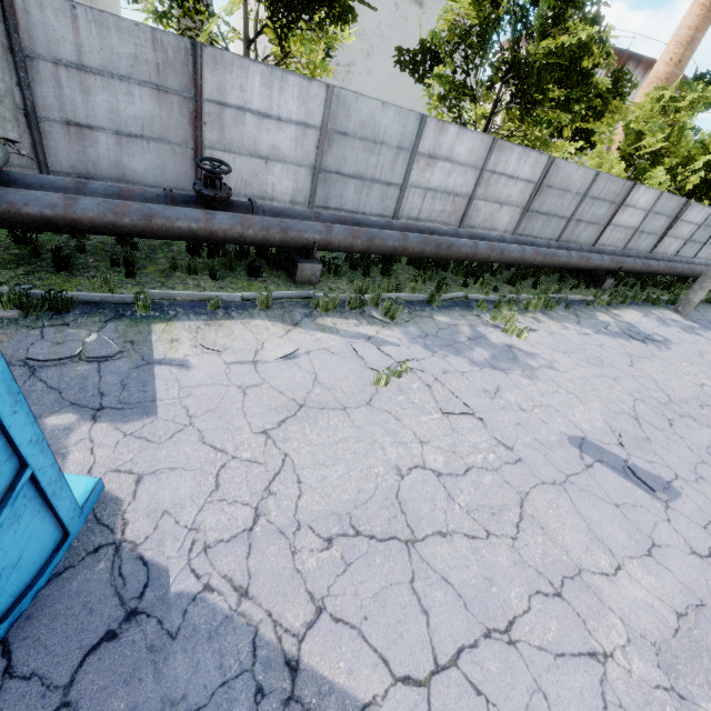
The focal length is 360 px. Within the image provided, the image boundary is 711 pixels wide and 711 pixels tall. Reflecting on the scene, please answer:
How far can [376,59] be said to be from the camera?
207 ft

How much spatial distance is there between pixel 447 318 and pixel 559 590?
18.9ft

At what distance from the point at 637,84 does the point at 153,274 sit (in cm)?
2035

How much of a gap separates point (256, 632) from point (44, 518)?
1.79m

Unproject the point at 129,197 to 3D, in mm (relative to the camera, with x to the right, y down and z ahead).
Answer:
(-4096, -2868, 6441)

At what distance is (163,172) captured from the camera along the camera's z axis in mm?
8125

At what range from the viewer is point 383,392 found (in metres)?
5.54

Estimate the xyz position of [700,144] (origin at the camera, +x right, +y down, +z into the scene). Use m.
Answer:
(19.41, -11.84, 20.00)

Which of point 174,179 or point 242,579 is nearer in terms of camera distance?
point 242,579

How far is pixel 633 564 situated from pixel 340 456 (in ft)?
11.8

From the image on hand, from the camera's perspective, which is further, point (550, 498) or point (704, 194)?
point (704, 194)

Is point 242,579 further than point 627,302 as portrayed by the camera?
No

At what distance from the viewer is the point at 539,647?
3.16 m

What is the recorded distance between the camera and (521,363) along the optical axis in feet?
24.3

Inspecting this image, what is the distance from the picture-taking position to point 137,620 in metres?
2.65

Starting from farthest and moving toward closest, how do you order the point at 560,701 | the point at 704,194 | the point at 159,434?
the point at 704,194, the point at 159,434, the point at 560,701

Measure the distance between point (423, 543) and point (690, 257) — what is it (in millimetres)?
28887

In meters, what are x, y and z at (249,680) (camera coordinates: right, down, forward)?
(-0.76, 2.32, 2.53)

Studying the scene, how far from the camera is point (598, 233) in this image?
54.5 feet

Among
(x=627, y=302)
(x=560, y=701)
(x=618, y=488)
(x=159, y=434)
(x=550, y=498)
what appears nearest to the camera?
(x=560, y=701)

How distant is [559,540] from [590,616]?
2.46 ft

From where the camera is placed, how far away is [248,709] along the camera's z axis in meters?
2.42

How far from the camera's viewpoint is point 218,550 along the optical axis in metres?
3.17
